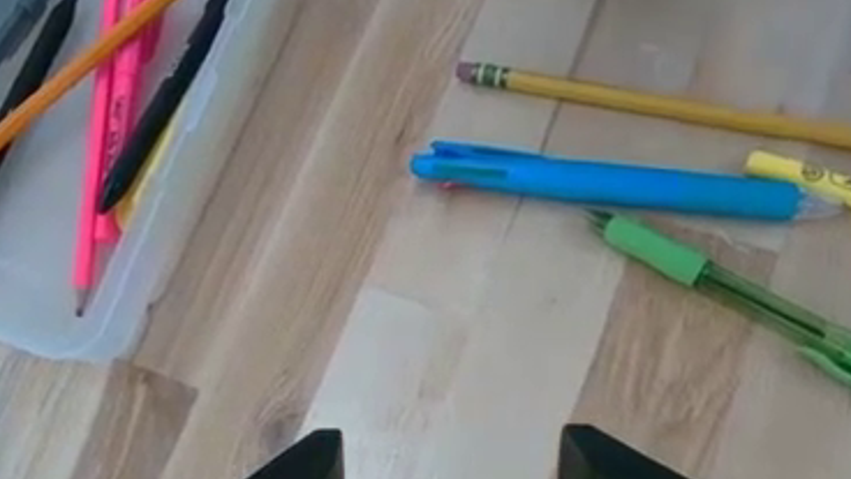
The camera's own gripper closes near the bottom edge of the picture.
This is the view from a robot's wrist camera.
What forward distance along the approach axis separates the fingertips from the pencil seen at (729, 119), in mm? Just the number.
180
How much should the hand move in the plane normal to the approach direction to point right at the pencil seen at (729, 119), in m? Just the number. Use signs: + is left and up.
(-0.112, 0.037)
